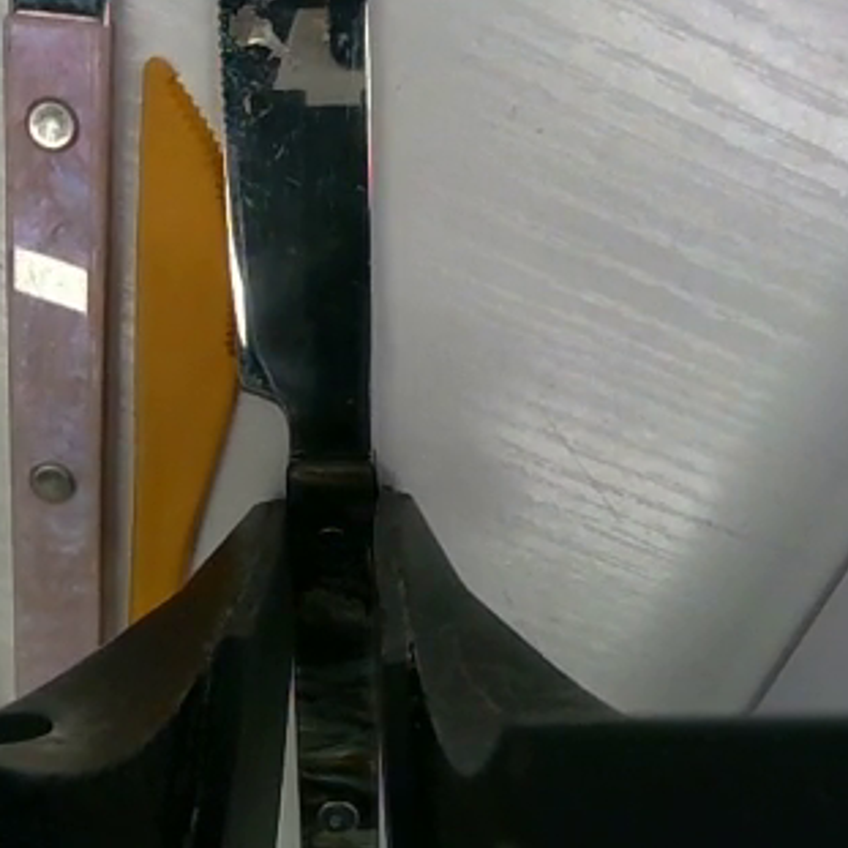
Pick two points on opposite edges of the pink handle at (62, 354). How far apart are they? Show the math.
Real span ≈ 1.2 cm
Edge pixels: (9, 354), (104, 354)
Span in pixels = 104 - 9 = 95 px
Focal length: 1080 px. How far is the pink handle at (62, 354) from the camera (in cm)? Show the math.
Distance from the camera = focal length × real span / span in pixels = 1080 × 1.2 / 95 = 13.6 cm
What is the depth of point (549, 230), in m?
0.14
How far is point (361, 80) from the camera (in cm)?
12.8
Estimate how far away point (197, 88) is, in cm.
12.7
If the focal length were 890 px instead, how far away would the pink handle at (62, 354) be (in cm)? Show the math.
Distance from the camera = focal length × real span / span in pixels = 890 × 1.2 / 95 = 11.2 cm
